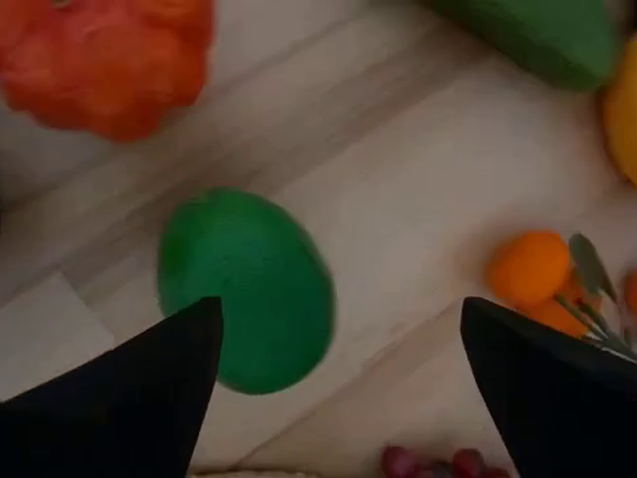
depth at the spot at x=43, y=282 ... 17.8 centimetres
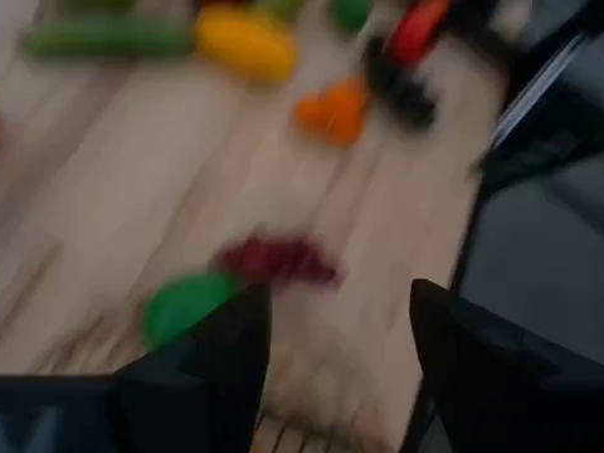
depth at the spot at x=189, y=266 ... 41.3 centimetres
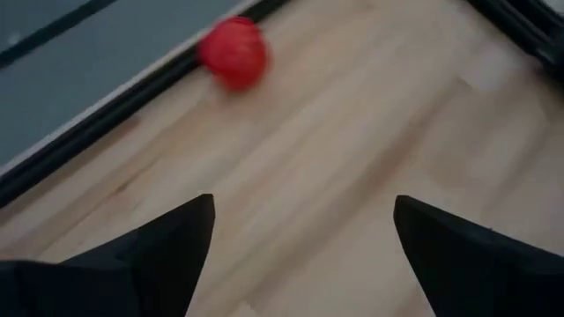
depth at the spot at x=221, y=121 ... 35.9 centimetres
